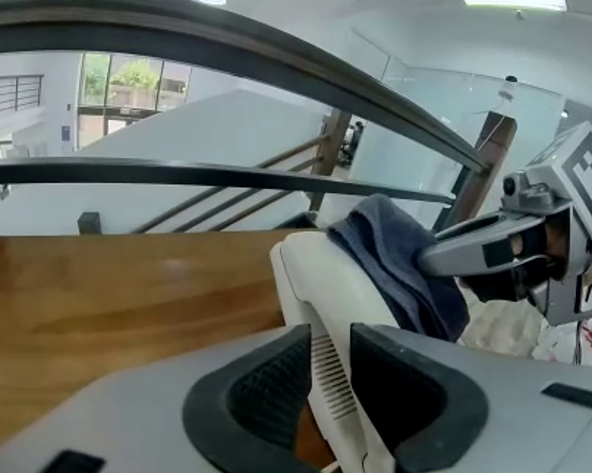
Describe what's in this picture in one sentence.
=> A wrist-camera view of black gripper fingers over a white vented device on a wooden surface, with another robot arm holding a dark blue cloth against it and railings and a bright indoor space behind.
distance camera the surface at (166,226)
(in cm) Use a full sentence.
=> Measured from the camera, the surface at (166,226) is 196 cm away.
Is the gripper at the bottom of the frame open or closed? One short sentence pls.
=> It's open, with a visible gap between the two black fingers.
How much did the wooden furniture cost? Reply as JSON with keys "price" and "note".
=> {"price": null, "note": "can't tell the price from the photo"}
the depth at the point at (309,286)? (in cm) Use a full sentence.
=> In this image, the depth of the point at (309,286) is roughly 15 cm.
